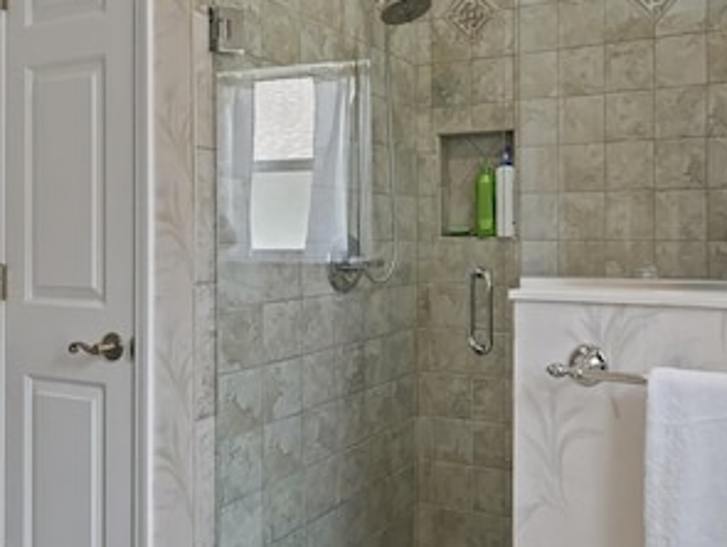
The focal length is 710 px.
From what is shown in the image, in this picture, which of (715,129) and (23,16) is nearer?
(715,129)

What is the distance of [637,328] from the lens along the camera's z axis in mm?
1154

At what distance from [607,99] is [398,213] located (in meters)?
0.86

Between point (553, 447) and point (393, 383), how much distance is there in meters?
1.05

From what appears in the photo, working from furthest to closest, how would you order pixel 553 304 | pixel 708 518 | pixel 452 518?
pixel 452 518 > pixel 553 304 > pixel 708 518

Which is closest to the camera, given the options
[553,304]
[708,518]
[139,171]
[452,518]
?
[708,518]

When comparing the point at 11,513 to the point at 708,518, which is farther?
the point at 11,513

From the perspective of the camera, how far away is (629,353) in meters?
1.16

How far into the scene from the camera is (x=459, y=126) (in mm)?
2227

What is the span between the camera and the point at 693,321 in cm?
111

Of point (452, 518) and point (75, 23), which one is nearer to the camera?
point (75, 23)

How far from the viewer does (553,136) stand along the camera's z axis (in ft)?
4.85

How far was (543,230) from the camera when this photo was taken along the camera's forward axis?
56.5 inches

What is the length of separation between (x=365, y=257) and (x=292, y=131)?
440 mm

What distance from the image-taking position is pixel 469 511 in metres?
2.31

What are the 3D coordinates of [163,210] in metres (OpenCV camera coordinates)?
(-0.44, -0.15, 1.71)

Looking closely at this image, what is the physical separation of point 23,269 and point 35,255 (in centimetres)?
6

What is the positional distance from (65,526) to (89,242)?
0.71 m

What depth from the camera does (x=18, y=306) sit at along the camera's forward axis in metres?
1.99

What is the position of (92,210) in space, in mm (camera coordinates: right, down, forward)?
(-639, -154, 1831)

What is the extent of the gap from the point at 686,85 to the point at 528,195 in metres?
0.42

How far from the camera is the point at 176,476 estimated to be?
171 cm

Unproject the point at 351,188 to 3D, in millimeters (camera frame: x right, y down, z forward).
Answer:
(-21, -247, 2065)
